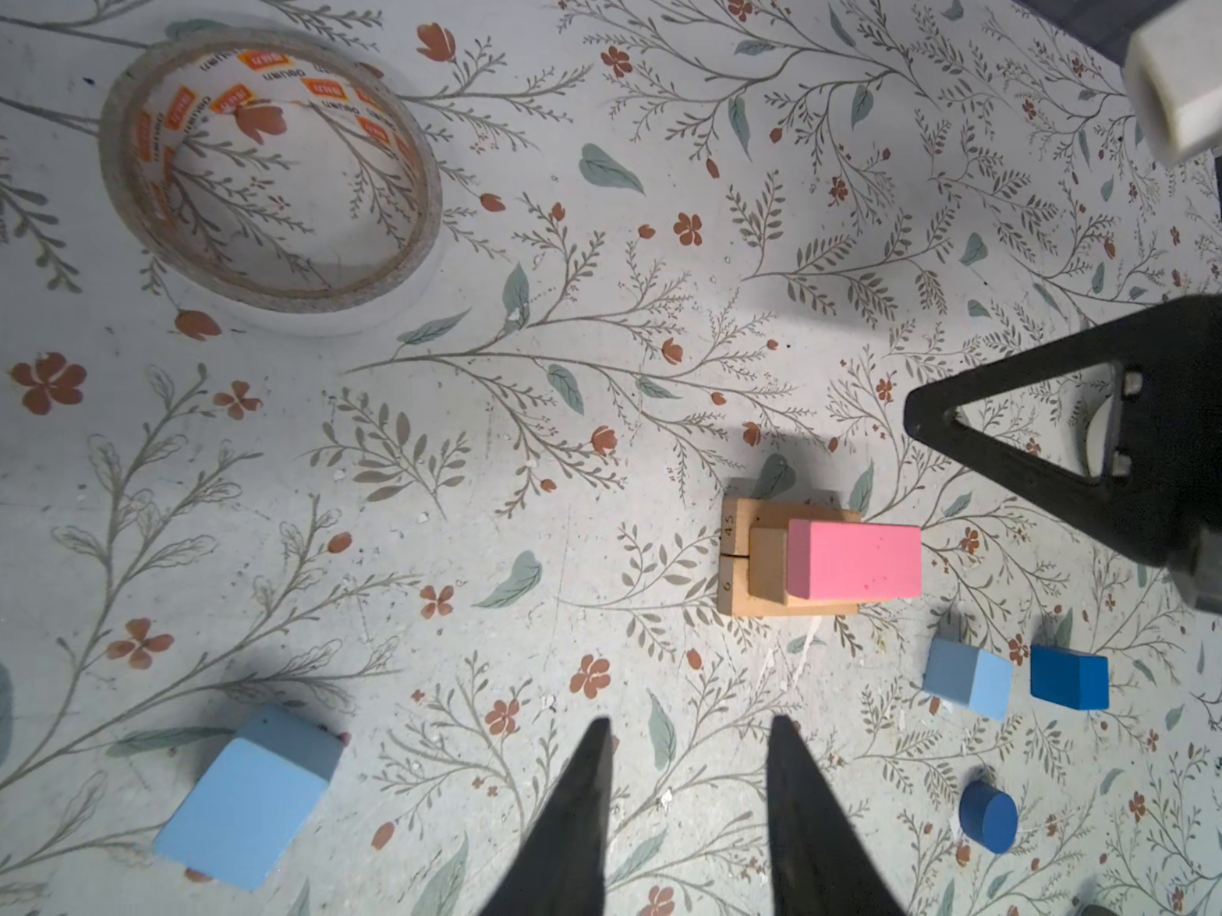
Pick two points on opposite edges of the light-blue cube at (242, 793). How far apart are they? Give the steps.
True size ≈ 2.9 cm
Opposite edges: (208, 770), (298, 831)
Size in the image = √((298 − 208)² + (831 − 770)²) = 109 px
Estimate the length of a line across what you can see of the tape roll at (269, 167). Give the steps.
True size ≈ 8.9 cm
Opposite edges: (198, 283), (358, 64)
Size in the image = √((358 − 198)² + (283 − 64)²) = 271 px
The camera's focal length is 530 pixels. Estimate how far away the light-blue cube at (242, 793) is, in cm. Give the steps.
Distance from the camera = focal length × true size ÷ size in the image = 530 × 2.9 ÷ 109 = 14.1 cm
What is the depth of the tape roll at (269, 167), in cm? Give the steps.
Distance from the camera = focal length × true size ÷ size in the image = 530 × 8.9 ÷ 271 = 17.4 cm
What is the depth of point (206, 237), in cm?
18.0
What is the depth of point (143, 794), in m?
0.160
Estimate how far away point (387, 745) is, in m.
0.188
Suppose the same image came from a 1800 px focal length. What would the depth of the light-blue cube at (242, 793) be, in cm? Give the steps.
Distance from the camera = focal length × true size ÷ size in the image = 1800 × 2.9 ÷ 109 = 47.9 cm
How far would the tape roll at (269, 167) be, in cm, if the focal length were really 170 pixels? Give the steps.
Distance from the camera = focal length × true size ÷ size in the image = 170 × 8.9 ÷ 271 = 5.6 cm
